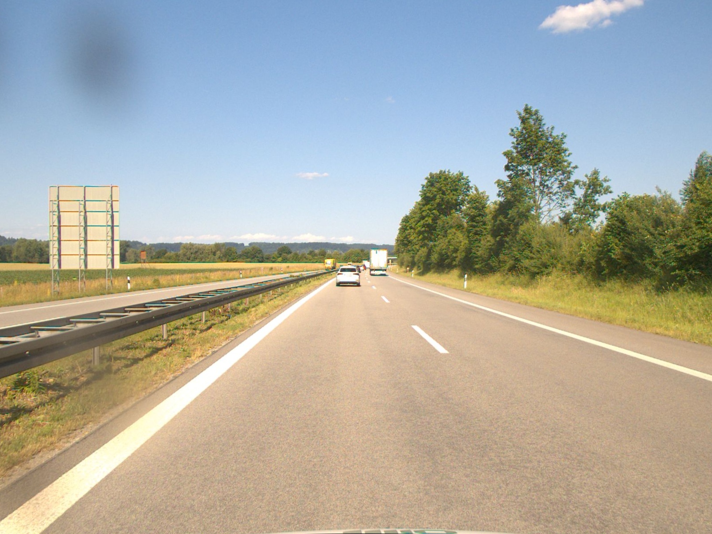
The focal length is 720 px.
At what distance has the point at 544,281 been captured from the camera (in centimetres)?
4341

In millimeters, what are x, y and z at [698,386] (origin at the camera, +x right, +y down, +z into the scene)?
(4647, 1542, 9727)

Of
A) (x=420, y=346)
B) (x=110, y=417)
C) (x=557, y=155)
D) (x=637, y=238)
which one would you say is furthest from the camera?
(x=557, y=155)

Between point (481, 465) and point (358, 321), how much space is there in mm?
14281

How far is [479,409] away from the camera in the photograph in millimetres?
7808

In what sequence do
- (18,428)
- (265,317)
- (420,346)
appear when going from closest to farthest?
(18,428)
(420,346)
(265,317)

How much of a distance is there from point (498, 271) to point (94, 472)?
55727 mm

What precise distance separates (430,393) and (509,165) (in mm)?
46663

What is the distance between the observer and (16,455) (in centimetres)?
573

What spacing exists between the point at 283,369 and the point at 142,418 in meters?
3.70

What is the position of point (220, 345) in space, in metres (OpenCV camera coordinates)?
(-2.59, 1.43, 13.74)

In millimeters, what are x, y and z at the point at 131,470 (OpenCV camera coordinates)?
(-1673, 1445, 5381)

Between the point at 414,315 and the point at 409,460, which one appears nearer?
the point at 409,460

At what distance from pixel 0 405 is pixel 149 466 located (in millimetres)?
3097

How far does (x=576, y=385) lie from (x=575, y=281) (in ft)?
95.9

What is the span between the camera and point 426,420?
23.7 feet

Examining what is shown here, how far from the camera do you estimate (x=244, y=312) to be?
21911mm

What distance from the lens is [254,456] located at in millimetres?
5782

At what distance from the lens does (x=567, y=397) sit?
8682 millimetres

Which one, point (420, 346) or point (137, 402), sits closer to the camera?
point (137, 402)

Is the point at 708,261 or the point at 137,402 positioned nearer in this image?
the point at 137,402

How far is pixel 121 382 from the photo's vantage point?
9067 mm

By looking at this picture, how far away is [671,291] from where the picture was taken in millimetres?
26170
